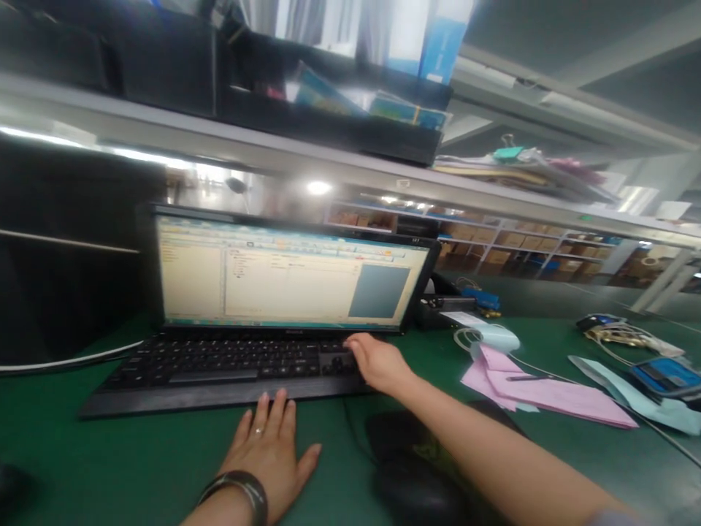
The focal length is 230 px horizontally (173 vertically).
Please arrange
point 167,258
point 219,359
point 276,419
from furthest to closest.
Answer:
point 219,359, point 167,258, point 276,419

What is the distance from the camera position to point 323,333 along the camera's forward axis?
48.6cm

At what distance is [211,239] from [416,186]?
1.049 ft

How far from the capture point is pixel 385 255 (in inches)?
15.62

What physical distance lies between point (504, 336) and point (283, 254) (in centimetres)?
50.5

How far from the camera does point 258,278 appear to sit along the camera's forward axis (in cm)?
38.2

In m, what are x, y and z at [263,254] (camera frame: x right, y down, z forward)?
(-0.135, -0.017, 0.366)

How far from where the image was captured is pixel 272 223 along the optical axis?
35.3 centimetres

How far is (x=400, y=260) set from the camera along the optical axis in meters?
0.406

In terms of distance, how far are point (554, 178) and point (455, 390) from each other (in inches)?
21.20

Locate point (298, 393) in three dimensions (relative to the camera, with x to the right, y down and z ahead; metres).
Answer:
(-0.080, 0.268, 0.359)

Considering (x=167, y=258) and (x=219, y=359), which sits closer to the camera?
(x=167, y=258)

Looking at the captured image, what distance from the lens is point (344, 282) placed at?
40.8cm

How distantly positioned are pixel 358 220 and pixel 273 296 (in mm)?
4103

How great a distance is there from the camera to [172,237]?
13.28 inches

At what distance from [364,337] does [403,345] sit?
24.5 cm

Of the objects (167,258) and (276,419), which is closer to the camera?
(276,419)

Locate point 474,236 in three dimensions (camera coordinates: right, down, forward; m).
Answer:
(2.799, -0.808, 5.085)

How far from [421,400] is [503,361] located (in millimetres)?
345

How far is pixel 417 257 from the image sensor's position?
0.407 meters

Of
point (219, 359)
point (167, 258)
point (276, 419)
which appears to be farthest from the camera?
point (219, 359)

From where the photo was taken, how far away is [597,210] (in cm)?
41.7
